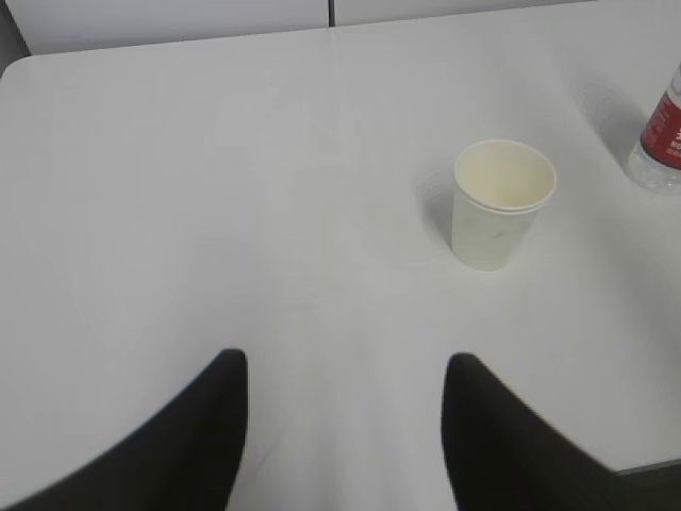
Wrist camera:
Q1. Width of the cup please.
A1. For the cup, the width is 2.3 inches.

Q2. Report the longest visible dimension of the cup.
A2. End to end, the cup spans about 3.9 inches.

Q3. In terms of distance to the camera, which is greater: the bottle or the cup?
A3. Of the bottle and the cup, the more remote from the camera is the bottle.

